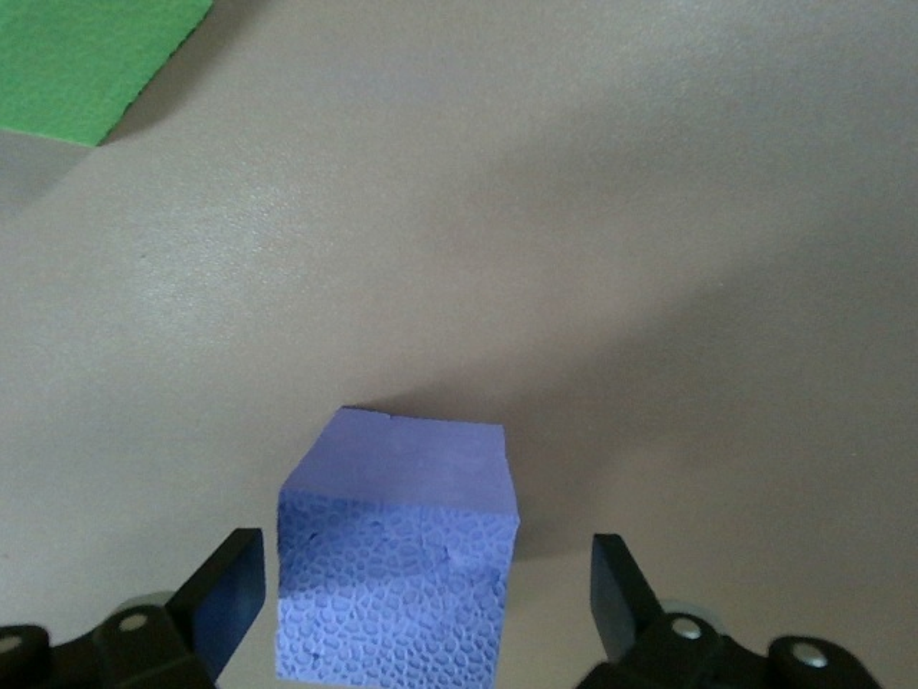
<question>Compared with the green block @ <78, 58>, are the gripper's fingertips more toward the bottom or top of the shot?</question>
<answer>bottom</answer>
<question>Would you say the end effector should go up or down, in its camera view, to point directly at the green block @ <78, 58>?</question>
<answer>up</answer>
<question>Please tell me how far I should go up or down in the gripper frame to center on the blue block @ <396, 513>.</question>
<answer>2.5 cm up</answer>
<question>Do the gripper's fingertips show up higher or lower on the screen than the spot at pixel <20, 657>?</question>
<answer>higher</answer>
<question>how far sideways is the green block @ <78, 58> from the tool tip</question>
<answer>8.9 cm left</answer>
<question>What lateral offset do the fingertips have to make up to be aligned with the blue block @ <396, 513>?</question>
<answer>0.6 cm left</answer>
